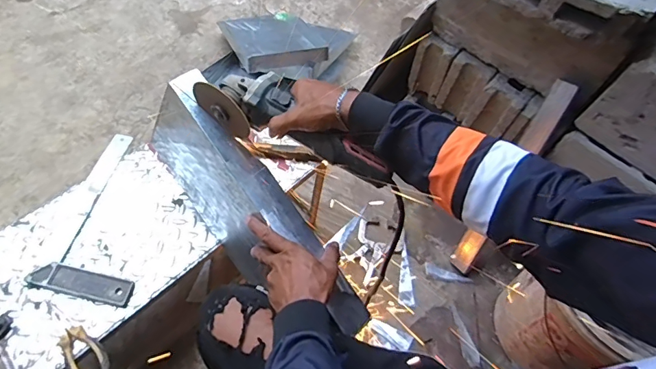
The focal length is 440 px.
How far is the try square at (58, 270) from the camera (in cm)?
86.4
